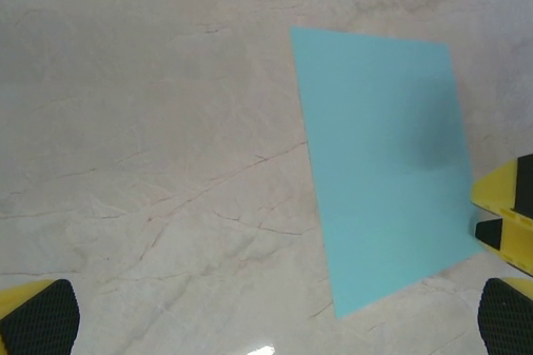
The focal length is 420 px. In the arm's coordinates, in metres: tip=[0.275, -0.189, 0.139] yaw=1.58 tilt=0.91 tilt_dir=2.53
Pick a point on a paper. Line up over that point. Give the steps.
Paper: pixel (385, 163)
Going straight down, the gripper lands at: (115, 272)
Gap right in the image ≈ 0.189 m
Gap up in the image ≈ 0.070 m
Image right, in the arm's axes = (cos(yaw), sin(yaw)) = (cos(1.58), sin(1.58)) = (-0.009, 1.000)
Image up, in the arm's axes = (-sin(yaw), cos(yaw)) = (-1.000, -0.009)
Move = gap right × image right + gap up × image up = 0.189 × (-0.009, 1.000) + 0.070 × (-1.000, -0.009) = (-0.072, 0.188) m
Goal = tip + move = (0.275, -0.189) + (-0.072, 0.188) = (0.203, -0.001) m
Length of the move = √((-0.072)² + 0.188²) = 0.201 m
Lined up before the move (within 0.02 m)? 0.201 ≥ 0.02, so no
